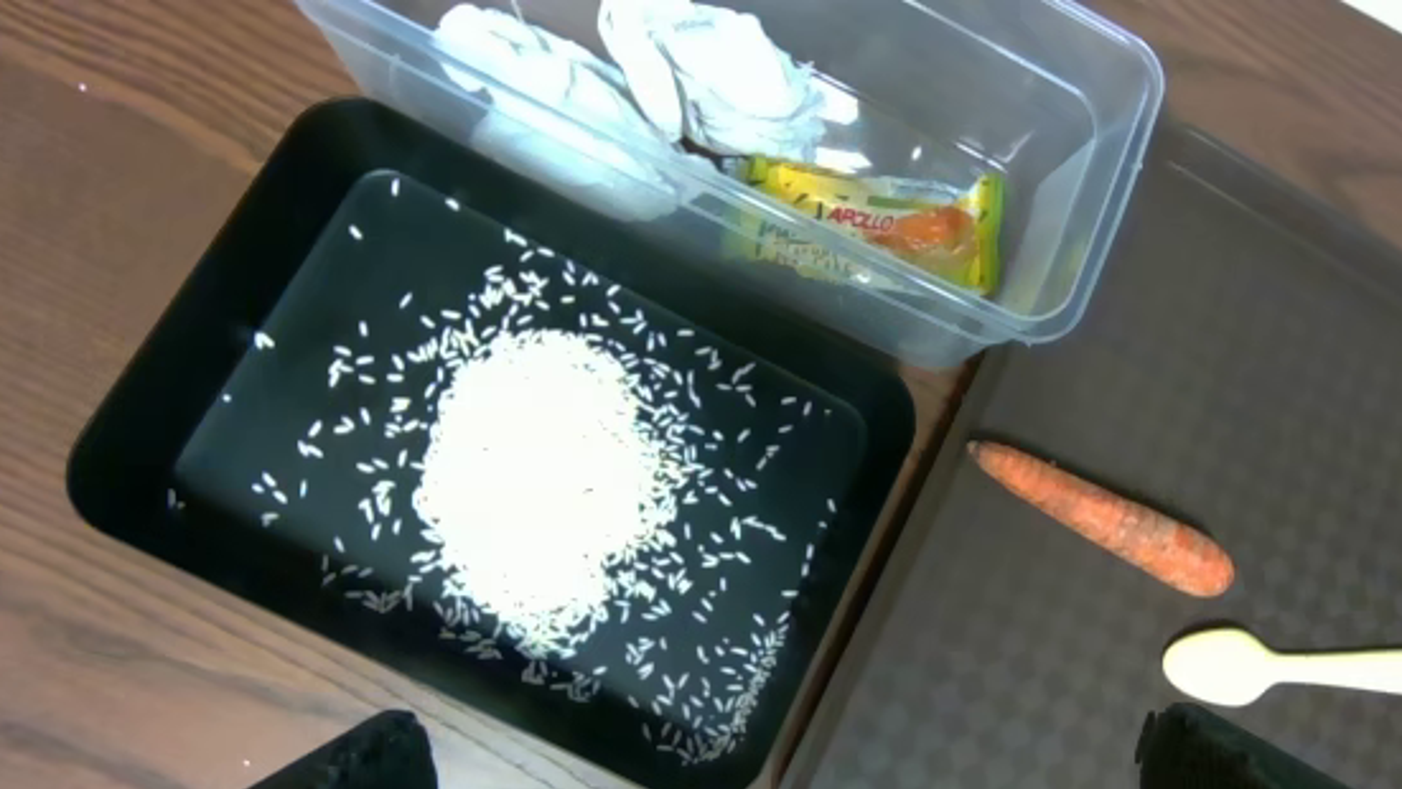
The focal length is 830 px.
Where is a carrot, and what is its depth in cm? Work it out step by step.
Position in the image: (1123, 525)
Edges: (971, 452), (1230, 581)
Span in pixels = √((1230 − 971)² + (581 − 452)²) = 289 px
True span ≈ 13.8 cm
Depth = focal length × true span / span in pixels = 830 × 13.8 / 289 = 39.6 cm
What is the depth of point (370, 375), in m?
0.342
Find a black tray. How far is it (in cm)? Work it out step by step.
Position in the image: (377, 217)
Edges: (183, 290), (839, 599)
Span in pixels = √((839 − 183)² + (599 − 290)²) = 725 px
True span ≈ 27.8 cm
Depth = focal length × true span / span in pixels = 830 × 27.8 / 725 = 31.8 cm
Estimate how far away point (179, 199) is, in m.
0.343
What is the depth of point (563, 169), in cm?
32.8
